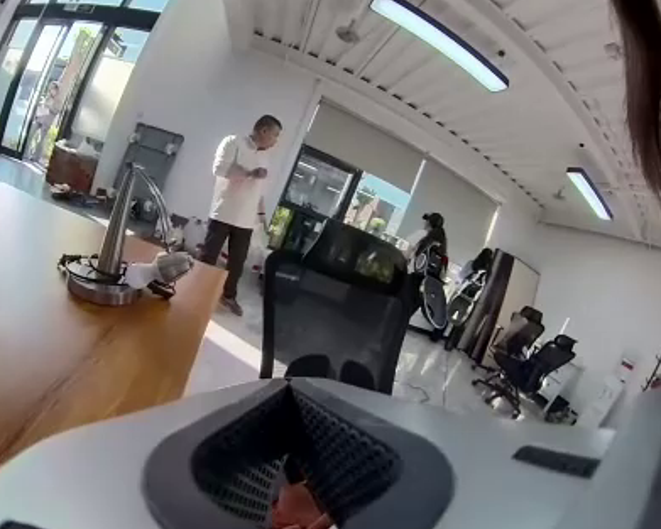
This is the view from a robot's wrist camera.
> Find the distance between the surface at x=83, y=125 and the camera. I need it in m. Leave out the unit.
2.38
> The surface at x=455, y=171 — depth? I need it in m. Leave out the unit.
3.88
> What is the depth value of the surface at x=366, y=49? I need it in m. Leave out the unit.
2.32
> Is the surface at x=450, y=359 more distant from the camera than 2 metres?
Yes
> What's the length of the vector from the surface at x=450, y=359 to the surface at x=455, y=171? I need it in m. Leave out the unit.
2.91
